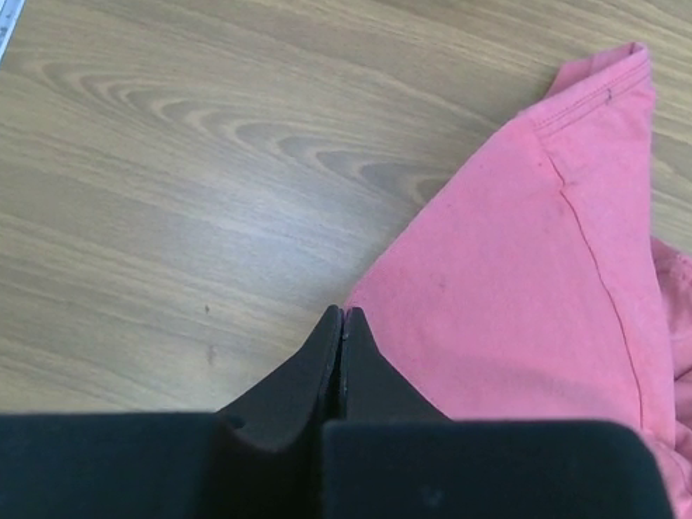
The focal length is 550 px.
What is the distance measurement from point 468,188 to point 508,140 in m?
0.037

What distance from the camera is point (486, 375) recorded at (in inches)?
12.67

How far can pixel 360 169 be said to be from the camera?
328 mm

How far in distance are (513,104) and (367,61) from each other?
94mm

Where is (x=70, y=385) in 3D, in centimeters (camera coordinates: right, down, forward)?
(-15.5, 7.1, 31.5)

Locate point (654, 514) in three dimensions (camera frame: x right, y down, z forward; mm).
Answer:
(17, 14, 30)

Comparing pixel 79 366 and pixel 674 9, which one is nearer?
pixel 79 366

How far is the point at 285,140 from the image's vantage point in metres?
0.327

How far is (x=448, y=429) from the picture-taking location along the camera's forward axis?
0.033m

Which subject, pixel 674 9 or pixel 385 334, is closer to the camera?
pixel 385 334

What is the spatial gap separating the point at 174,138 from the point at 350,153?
0.339 feet

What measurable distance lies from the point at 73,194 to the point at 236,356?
0.132 meters

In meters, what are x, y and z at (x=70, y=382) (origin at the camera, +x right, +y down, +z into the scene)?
(-0.155, 0.069, 0.315)

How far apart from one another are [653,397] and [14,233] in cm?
38.0

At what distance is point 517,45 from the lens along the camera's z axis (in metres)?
0.337

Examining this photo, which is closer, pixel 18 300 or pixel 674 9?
pixel 18 300

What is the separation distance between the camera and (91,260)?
0.318 meters

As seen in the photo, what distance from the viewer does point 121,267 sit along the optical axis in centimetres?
31.9

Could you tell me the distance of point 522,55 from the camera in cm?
33.7

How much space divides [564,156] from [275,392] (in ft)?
0.938

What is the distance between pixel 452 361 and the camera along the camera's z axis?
322 mm
